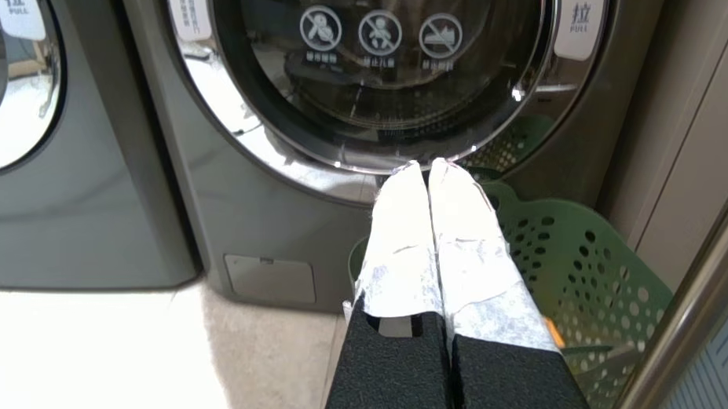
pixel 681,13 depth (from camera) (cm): 60.7
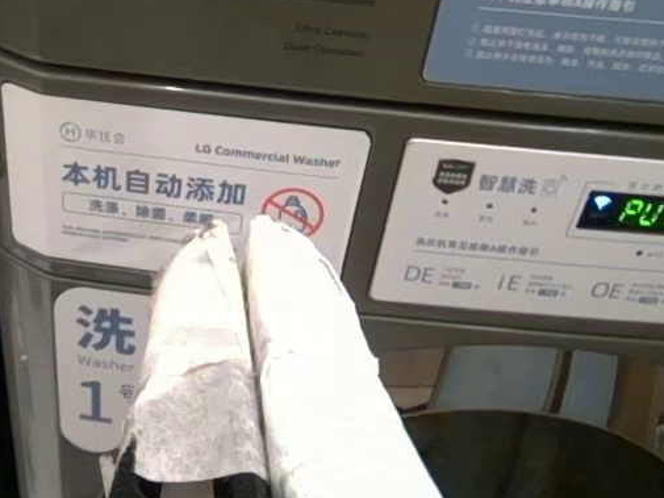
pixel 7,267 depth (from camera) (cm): 50.3
